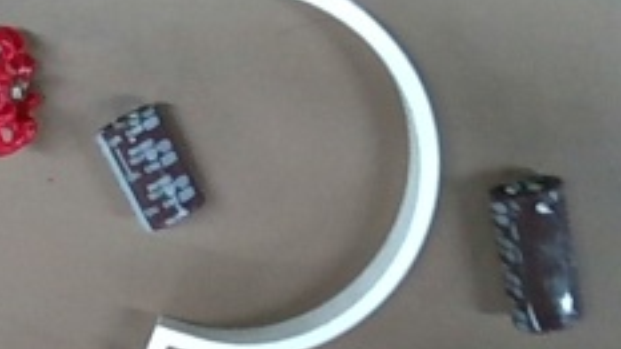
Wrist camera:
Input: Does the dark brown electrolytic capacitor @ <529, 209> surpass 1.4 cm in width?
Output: yes
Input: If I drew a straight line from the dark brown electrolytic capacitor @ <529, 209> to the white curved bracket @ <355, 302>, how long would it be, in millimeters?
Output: 80
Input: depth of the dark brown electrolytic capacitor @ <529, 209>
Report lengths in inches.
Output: 17
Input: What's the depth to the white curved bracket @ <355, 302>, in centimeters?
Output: 44
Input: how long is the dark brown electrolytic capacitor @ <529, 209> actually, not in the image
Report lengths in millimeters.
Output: 65
